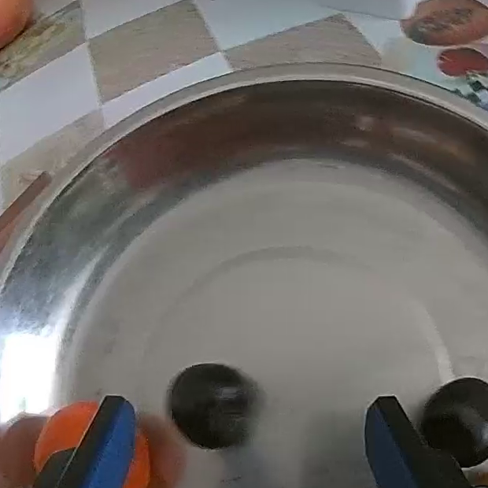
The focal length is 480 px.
Suppose two grippers wait at opposite side edges of the image. Which one, left or right, has the shorter reach to the bowl at (327, 80)?
Right.
If you covered the half of the photo that doesn't show the part of the bowl at (327, 80), which half would stay visible, left or right?
Right.
